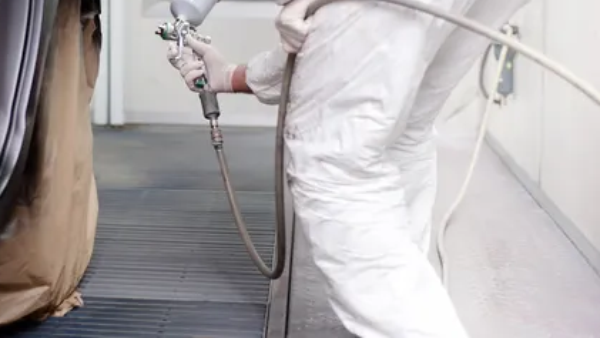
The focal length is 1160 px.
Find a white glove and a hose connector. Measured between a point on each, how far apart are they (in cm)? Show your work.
White glove: at (203, 66), depth ≈ 254.6 cm
Hose connector: at (211, 117), depth ≈ 257.0 cm
Difference in the image plane ≈ 11.5 cm
Depth difference = 257.0 - 254.6 = 2.4 cm
Total distance = √(difference in the image plane² + depth difference²) = √(11.5² + 2.4²) = 11.7 cm
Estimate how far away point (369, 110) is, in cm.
213.5
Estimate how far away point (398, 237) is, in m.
2.17
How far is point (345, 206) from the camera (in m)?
2.17
